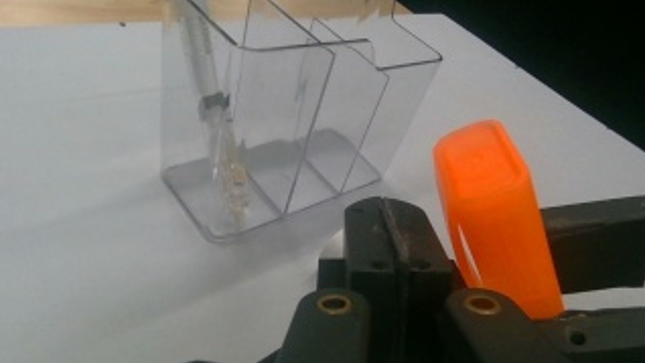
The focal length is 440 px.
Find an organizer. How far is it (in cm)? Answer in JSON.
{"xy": [295, 88], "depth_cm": 17.2}
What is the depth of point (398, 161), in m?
0.313
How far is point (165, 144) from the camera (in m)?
0.223
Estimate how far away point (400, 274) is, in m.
0.081
